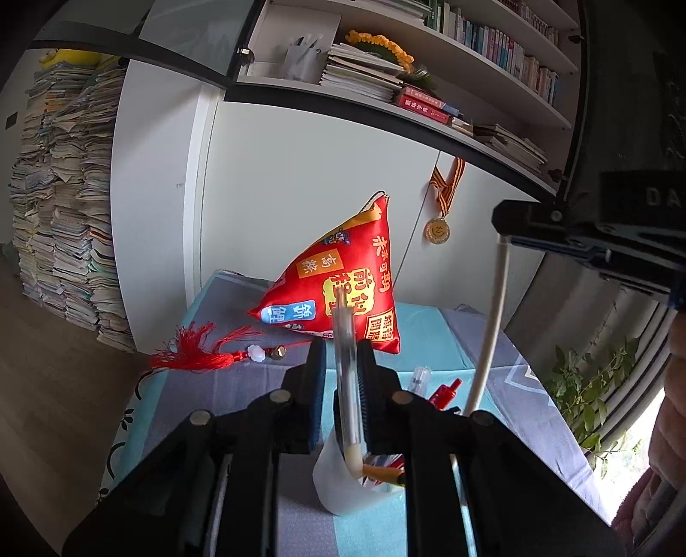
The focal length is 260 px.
Q: distance between the red satin pyramid pouch at (343, 282) and the surface at (516, 357)?
It comes to 0.385 meters.

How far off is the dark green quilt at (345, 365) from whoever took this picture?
I don't see a dark green quilt.

Distance from the surface at (245, 397) to the surface at (128, 363)?
I get 0.817 meters.

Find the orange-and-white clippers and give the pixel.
I don't see the orange-and-white clippers anywhere in the frame.

Find a cloth-covered table and give the pixel.
(428, 333)

Can you measure the surface at (342, 174) to the surface at (289, 82)?
The distance is about 0.252 meters.

